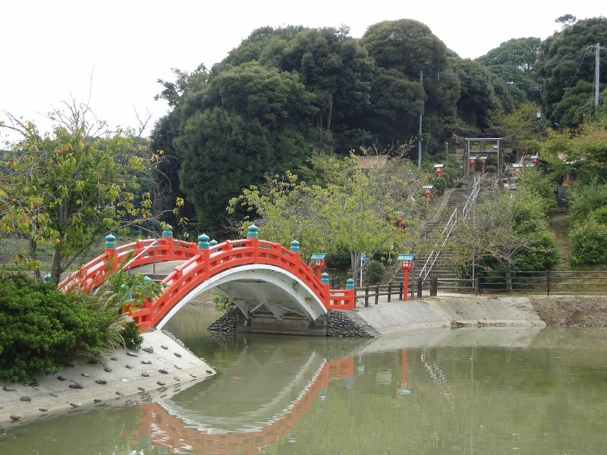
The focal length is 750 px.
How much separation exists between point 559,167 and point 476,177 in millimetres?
5445

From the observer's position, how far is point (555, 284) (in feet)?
89.7

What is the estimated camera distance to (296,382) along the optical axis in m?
15.1

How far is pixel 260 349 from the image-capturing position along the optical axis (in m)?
19.4

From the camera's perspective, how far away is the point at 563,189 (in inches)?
1372

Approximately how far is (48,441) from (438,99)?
4146 centimetres

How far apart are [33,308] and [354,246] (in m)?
14.0

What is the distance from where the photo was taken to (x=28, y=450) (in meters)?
9.29

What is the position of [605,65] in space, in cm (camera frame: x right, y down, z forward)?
(1843, -987, 4556)

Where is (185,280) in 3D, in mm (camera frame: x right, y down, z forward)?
(-2530, 1147, 16031)

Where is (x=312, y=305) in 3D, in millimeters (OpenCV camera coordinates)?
(270, 2239, 21312)

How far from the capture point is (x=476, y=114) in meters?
52.1

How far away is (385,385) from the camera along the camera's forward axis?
14734 mm

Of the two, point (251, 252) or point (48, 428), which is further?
point (251, 252)

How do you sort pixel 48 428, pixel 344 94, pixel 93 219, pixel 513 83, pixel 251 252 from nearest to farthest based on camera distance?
pixel 48 428
pixel 93 219
pixel 251 252
pixel 344 94
pixel 513 83

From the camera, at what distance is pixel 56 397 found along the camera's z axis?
1133 cm

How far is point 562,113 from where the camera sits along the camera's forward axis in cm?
4584

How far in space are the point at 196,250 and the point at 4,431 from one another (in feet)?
28.2

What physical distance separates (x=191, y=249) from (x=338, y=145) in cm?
2467

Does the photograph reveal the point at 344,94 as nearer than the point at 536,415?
No

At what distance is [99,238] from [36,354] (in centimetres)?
363

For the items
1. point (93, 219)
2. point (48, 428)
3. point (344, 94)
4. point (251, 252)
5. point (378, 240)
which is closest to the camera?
point (48, 428)
